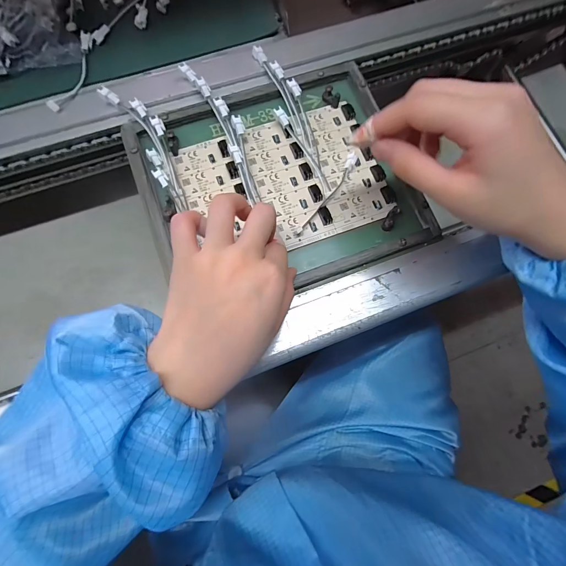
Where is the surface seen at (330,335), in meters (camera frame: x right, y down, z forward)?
(0.039, 0.043, 0.257)

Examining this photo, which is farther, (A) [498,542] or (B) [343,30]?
(B) [343,30]

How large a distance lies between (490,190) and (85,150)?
1.127 ft

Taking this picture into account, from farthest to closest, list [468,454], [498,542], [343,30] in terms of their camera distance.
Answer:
[468,454], [343,30], [498,542]

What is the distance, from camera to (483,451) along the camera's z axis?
91.2 centimetres

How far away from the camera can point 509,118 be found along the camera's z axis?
161 millimetres

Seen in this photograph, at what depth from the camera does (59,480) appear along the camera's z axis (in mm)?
153

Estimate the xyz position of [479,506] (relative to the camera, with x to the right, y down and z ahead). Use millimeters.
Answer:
(160, 181, 253)

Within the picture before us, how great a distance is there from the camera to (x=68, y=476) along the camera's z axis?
0.155 meters

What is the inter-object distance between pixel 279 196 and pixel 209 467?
22.2 cm

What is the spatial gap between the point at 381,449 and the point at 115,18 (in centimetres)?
57.3

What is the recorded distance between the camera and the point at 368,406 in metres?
0.426

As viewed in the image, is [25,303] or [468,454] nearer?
[25,303]

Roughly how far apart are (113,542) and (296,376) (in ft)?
1.092

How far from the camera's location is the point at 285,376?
1.648 feet

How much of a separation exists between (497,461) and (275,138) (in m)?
1.056

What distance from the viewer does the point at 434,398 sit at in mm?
451

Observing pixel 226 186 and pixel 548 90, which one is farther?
pixel 548 90

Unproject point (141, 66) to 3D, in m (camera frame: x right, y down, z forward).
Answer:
(-0.146, -0.224, 0.323)

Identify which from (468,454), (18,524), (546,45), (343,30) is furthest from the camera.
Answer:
(468,454)

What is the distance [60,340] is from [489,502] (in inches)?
13.15

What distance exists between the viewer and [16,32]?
0.288 m

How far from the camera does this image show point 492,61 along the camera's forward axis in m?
0.396
